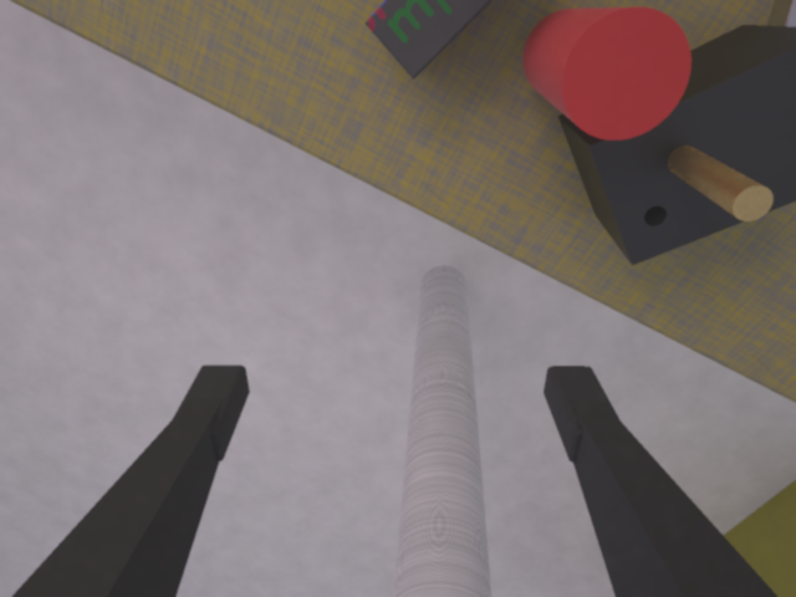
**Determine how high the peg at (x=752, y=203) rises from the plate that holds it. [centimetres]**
4

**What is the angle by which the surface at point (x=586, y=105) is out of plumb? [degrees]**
90

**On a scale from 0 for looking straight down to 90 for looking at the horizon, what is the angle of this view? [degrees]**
29

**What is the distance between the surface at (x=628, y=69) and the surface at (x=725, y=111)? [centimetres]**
4

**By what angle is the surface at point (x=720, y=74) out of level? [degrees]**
90

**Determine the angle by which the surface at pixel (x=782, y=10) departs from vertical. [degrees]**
1

